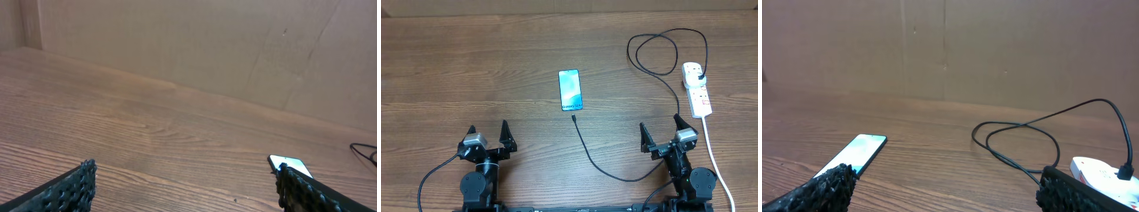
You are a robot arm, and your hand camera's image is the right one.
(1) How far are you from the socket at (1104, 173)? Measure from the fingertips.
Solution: It's 297 millimeters.
